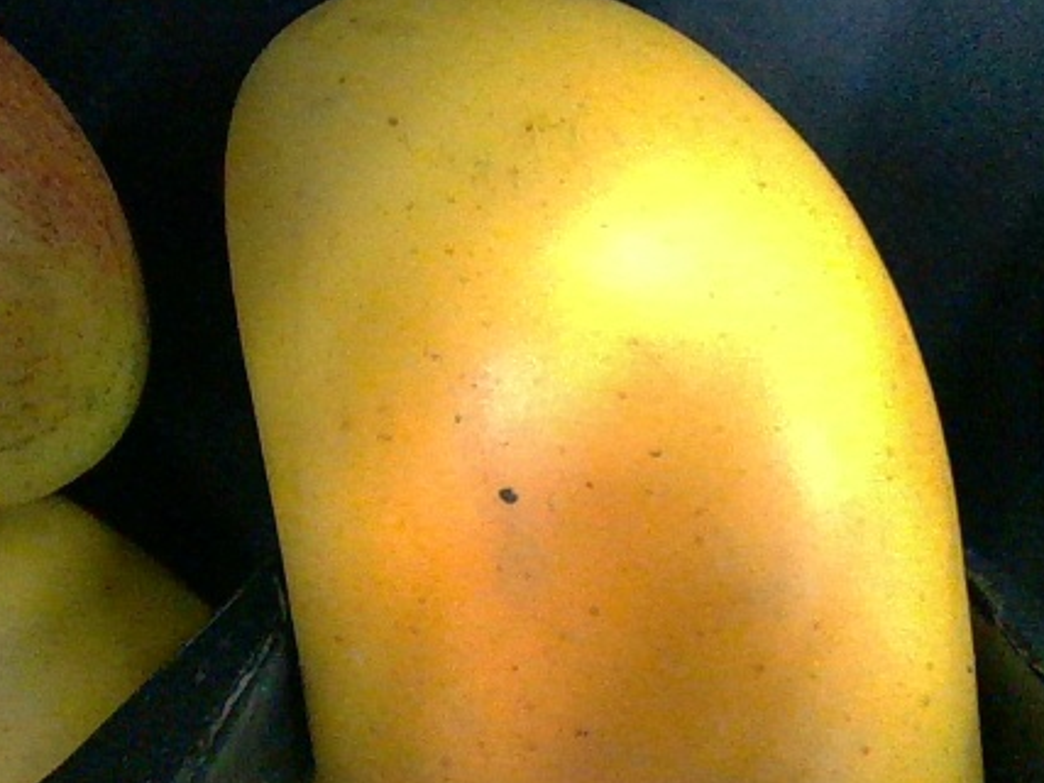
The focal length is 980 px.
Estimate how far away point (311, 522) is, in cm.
7.6
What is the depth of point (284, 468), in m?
0.079
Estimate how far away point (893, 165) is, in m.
0.114
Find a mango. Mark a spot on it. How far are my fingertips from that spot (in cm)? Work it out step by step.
Where the fingertips would meet: at (629, 568), depth ≈ 10.0 cm
Mango: at (602, 488), depth ≈ 7.1 cm
Ahead = object depth - fingertip depth = 7.1 - 10.0 = -2.9 cm
Right of the fingertips ≈ -0.4 cm
Down from the fingertips ≈ -1.2 cm
Straight-line distance = √(ahead² + right² + down²) = √((-2.9)² + (-0.4)² + (-1.2)²) = 3.2 cm
